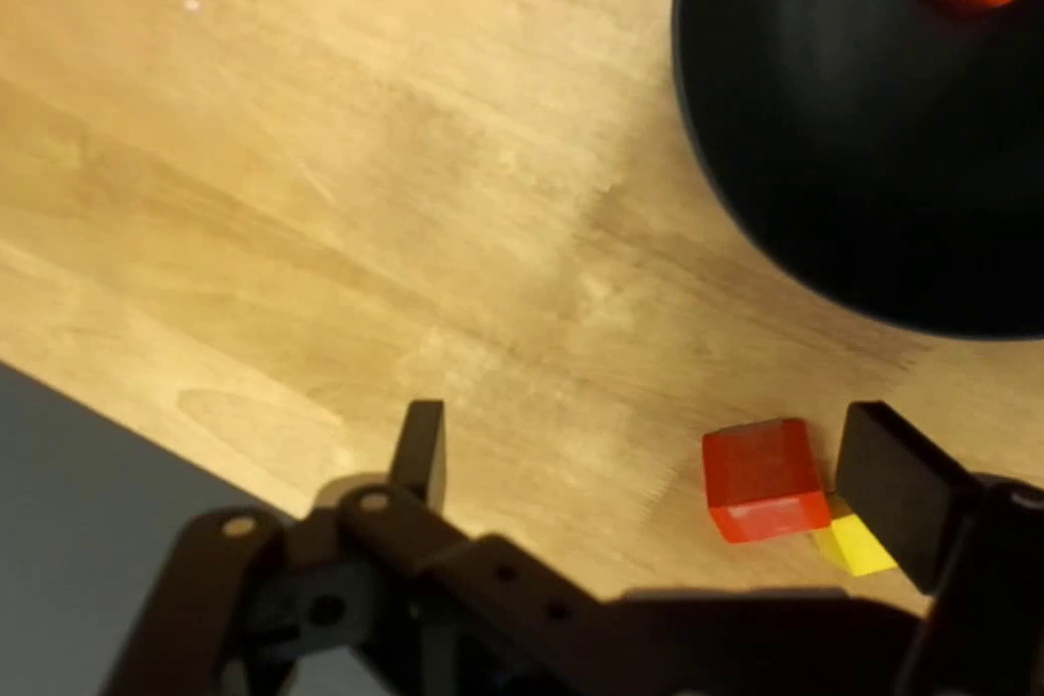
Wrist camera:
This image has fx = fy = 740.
The z-distance from the camera to the red block located at [767, 504] is 26.8 cm.
The red block located at [767, 504] is approximately 4.0 cm in width.
